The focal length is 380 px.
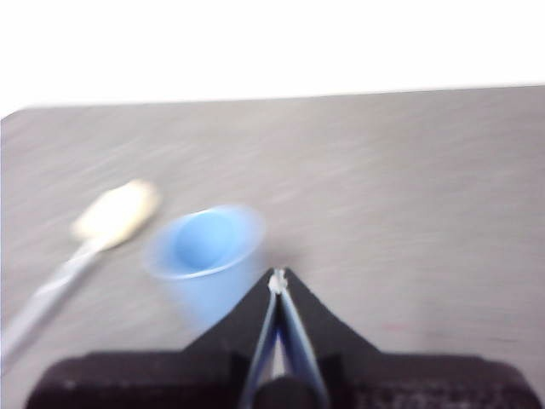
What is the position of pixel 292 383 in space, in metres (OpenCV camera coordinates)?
(0.003, 0.040, 0.086)

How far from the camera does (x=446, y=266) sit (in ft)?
1.313

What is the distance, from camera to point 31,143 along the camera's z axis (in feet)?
2.529

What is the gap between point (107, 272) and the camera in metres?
0.459

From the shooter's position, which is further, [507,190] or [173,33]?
[173,33]

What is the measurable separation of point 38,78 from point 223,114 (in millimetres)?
484

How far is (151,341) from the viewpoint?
37.7cm

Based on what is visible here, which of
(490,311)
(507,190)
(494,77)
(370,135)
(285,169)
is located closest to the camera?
(490,311)

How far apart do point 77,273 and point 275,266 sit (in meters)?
0.242

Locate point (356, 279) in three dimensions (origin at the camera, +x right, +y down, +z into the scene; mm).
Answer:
(81, 80, 404)

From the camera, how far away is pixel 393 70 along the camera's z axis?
2.361 feet

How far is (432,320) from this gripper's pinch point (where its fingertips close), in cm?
27.5

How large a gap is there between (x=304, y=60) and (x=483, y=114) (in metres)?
0.332

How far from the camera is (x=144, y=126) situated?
0.769 meters

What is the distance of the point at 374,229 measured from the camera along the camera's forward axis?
45.7 cm

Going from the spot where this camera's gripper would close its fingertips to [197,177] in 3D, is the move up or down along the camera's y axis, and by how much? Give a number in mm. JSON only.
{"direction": "up", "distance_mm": 66}

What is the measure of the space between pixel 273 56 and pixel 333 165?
0.998ft

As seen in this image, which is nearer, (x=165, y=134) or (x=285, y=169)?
(x=285, y=169)

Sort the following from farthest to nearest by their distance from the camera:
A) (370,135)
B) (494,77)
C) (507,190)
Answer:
(494,77)
(370,135)
(507,190)

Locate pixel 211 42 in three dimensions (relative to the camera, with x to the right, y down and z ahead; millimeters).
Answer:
(-133, -317, 758)

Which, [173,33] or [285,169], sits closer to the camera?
[285,169]

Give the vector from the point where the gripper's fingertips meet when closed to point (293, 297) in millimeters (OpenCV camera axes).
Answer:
(4, 0, -29)

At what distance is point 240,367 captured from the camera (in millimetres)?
66

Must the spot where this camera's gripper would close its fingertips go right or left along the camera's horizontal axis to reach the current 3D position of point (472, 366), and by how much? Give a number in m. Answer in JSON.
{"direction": "right", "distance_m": 0.028}

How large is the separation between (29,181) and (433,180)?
0.649m

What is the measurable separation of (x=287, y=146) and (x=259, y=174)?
3.23 inches

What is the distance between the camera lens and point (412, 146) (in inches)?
22.94
